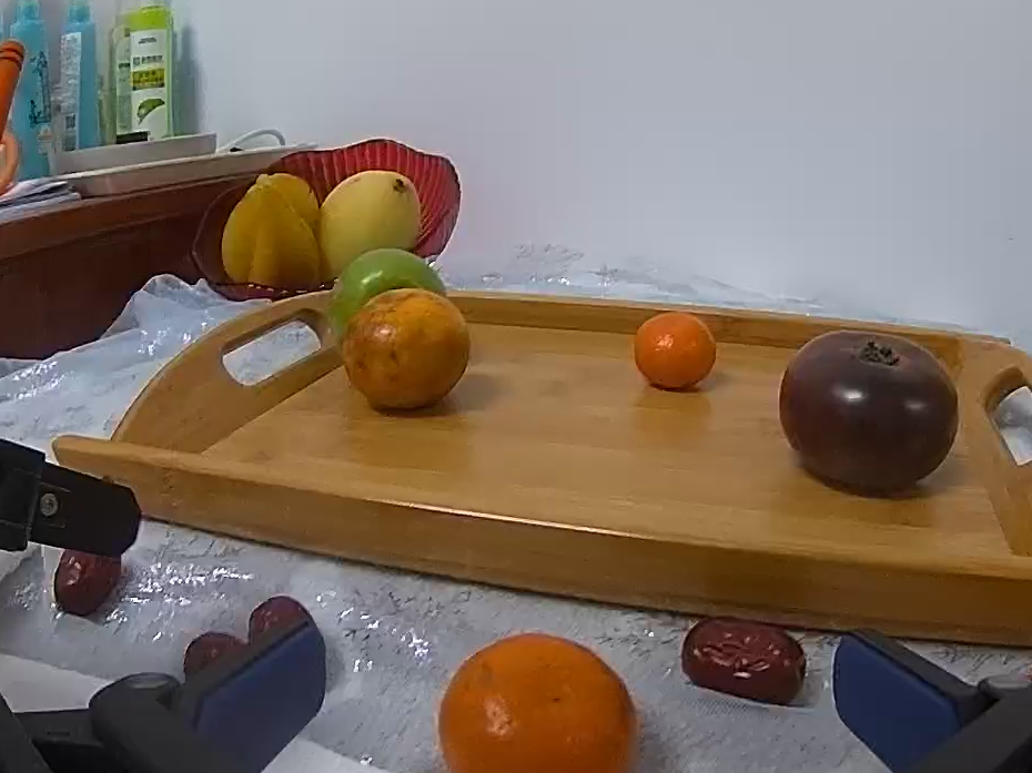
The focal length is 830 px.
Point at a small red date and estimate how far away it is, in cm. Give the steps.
Location: (730, 655)
Edge pixels: (682, 646), (804, 671)
Span in the image = sqrt((804 - 682)^2 + (671 - 646)^2) = 125 px
Actual span: about 3.0 cm
Depth = focal length * actual span / span in the image = 830 * 3.0 / 125 = 19.9 cm
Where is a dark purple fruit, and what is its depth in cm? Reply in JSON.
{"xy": [866, 406], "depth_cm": 26.1}
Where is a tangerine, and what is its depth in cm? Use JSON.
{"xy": [533, 716], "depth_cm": 15.3}
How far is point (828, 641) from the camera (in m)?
0.211
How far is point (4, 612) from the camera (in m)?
0.215
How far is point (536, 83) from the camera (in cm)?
74.2
